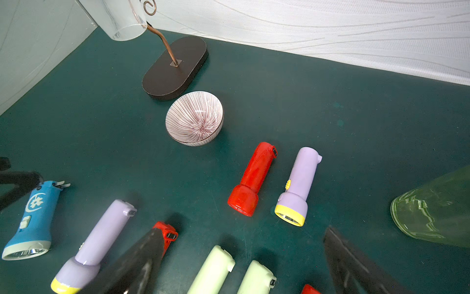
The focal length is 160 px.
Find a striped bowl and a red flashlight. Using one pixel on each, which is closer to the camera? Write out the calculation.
Striped bowl: at (194, 114), depth ≈ 35.9 cm
Red flashlight: at (242, 201), depth ≈ 25.9 cm
Comparison: 25.9 < 35.9
Closer to the camera: red flashlight
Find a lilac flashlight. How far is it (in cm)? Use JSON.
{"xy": [291, 207], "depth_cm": 24.8}
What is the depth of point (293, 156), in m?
0.328
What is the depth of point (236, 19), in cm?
47.2
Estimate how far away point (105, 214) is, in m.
0.275
